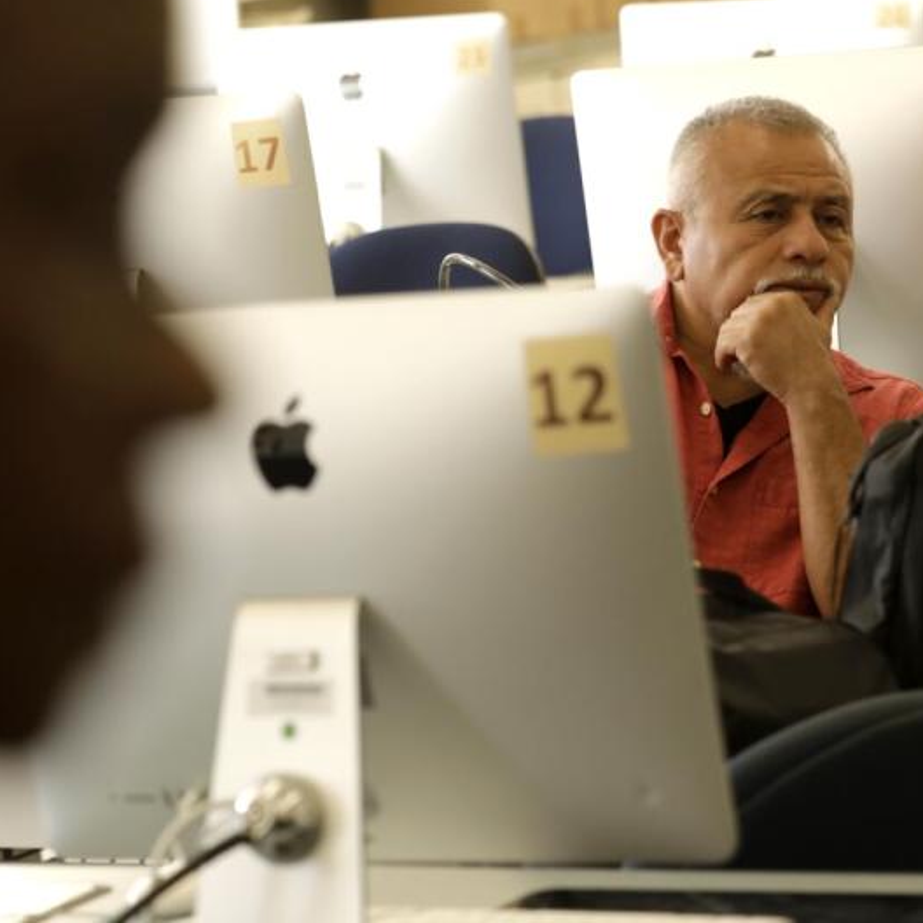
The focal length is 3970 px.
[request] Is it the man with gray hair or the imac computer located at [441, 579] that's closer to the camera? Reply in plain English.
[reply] Between the imac computer located at [441, 579] and the man with gray hair, the nearer to the camera turns out to be the imac computer.
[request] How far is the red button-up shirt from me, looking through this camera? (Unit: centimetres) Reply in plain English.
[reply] In this image, the depth of the red button-up shirt is roughly 348 centimeters.
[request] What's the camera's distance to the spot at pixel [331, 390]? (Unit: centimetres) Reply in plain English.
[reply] The spot at pixel [331, 390] is at a depth of 254 centimeters.
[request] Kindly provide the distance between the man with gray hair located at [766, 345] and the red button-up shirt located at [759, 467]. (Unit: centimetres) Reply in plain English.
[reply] distance from the man with gray hair located at [766, 345] to the red button-up shirt located at [759, 467] is roughly 12 centimeters
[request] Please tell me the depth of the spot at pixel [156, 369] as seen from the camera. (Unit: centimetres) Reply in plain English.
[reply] Seen from the camera, the spot at pixel [156, 369] lies at a depth of 164 centimeters.
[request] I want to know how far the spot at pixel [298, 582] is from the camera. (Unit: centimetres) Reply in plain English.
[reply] In this image, the depth of the spot at pixel [298, 582] is roughly 256 centimeters.
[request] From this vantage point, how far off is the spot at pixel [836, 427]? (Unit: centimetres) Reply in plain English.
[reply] The range from the camera to the spot at pixel [836, 427] is 338 centimeters.
